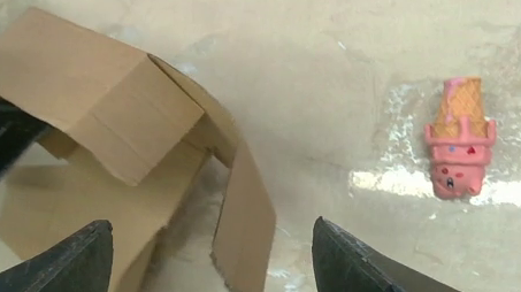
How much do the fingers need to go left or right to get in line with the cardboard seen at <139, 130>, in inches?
left by 1.3 in
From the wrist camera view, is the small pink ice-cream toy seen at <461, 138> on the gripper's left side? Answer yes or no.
no
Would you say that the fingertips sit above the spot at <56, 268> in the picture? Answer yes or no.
yes
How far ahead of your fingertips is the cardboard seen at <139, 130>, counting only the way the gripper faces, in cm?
7.1 cm
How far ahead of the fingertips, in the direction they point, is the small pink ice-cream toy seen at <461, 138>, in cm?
10.3 cm
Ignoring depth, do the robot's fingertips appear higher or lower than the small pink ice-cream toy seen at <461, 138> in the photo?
lower
